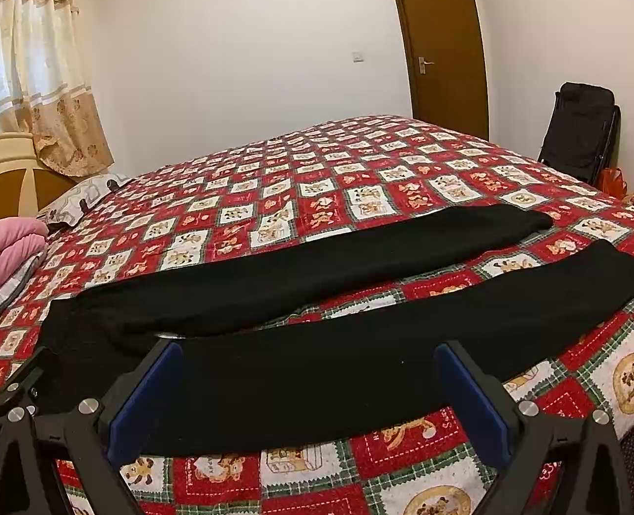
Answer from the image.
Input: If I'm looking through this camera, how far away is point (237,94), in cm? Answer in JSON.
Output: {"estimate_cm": 198.4}
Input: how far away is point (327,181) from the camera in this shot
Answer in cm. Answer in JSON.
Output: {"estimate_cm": 68.7}
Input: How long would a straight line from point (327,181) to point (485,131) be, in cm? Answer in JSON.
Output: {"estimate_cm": 266.3}
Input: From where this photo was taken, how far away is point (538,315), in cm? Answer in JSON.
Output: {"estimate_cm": 23.4}
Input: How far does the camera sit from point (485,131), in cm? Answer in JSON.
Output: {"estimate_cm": 247.9}
